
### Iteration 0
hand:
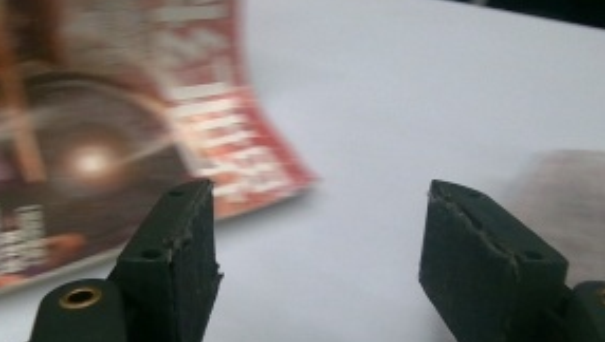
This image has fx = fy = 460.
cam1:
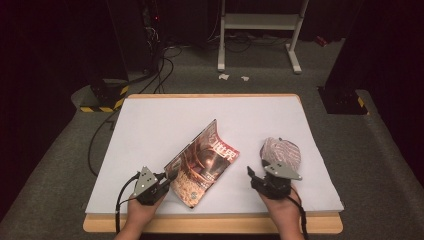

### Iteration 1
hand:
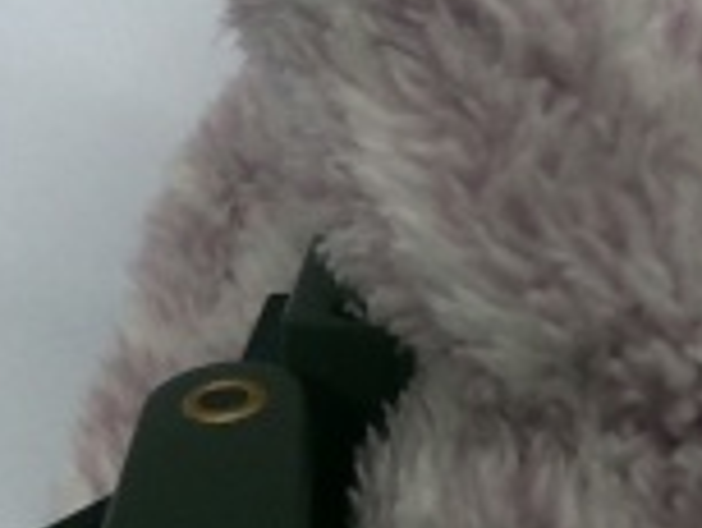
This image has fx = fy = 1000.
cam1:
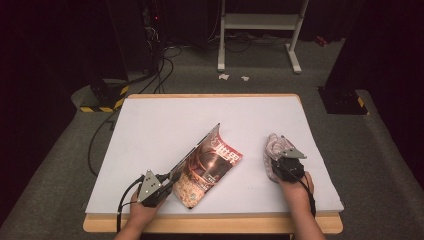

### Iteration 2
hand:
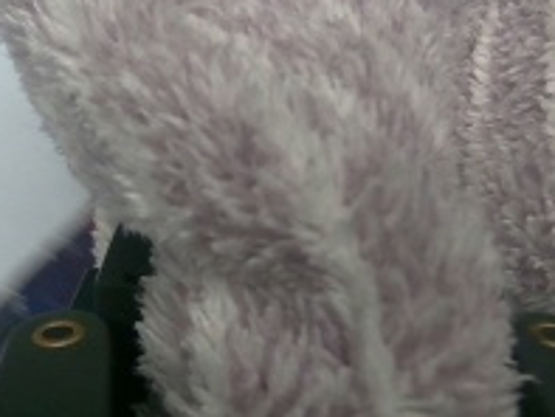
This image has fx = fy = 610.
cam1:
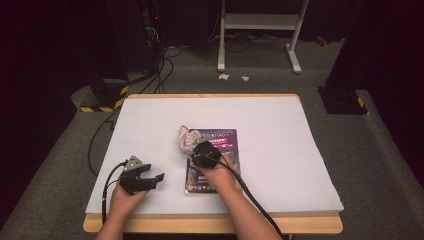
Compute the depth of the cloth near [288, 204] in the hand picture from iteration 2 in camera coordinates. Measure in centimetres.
6.6
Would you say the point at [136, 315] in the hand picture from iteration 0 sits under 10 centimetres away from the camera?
Yes.
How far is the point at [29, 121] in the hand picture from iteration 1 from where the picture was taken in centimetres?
13.5
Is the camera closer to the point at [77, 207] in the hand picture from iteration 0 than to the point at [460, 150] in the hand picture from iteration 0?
Yes.
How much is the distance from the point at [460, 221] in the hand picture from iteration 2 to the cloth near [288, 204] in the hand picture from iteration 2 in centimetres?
2.1
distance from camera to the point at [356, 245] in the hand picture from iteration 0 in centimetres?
22.1
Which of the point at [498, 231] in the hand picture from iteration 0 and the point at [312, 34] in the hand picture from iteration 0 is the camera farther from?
point at [312, 34] in the hand picture from iteration 0
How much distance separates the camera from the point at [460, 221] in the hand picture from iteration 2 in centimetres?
7.2
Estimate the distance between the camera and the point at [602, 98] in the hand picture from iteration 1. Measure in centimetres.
6.5
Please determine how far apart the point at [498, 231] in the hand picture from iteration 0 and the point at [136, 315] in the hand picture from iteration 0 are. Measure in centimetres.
6.2
